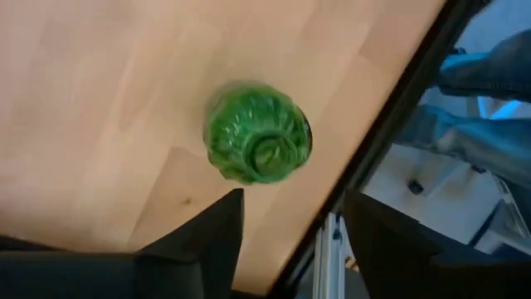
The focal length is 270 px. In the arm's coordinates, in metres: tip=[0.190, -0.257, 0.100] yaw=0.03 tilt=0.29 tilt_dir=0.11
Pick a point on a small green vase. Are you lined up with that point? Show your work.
Small green vase: pixel (258, 143)
Where the gripper would land: (263, 162)
Gap right in the picture ≈ -0.003 m
Gap up in the picture ≈ 0.011 m
Picture right, in the arm's axes = (cos(yaw), sin(yaw)) = (cos(0.03), sin(0.03)) = (1.000, 0.030)
Picture up, in the arm's axes = (-sin(yaw), cos(yaw)) = (-0.030, 1.000)
Move = gap right · picture right + gap up · picture up = -0.003 · (1.000, 0.030) + 0.011 · (-0.030, 1.000) = (-0.003, 0.011) m
Target = tip + move = (0.190, -0.257) + (-0.003, 0.011) = (0.187, -0.246) m
Length of the move = √((-0.003)² + 0.011²) = 0.011 m
Lined up (within 0.02 m)? 0.011 < 0.02, so yes
